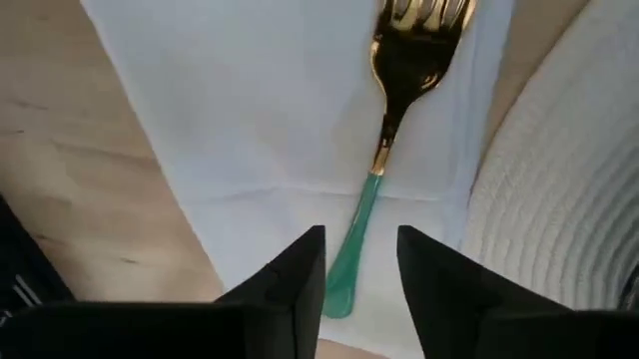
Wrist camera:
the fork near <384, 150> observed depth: 12.7 centimetres
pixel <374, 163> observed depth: 13.1 centimetres
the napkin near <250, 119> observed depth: 13.6 centimetres
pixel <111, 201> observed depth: 20.1 centimetres
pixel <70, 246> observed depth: 24.7 centimetres
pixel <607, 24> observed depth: 9.0 centimetres
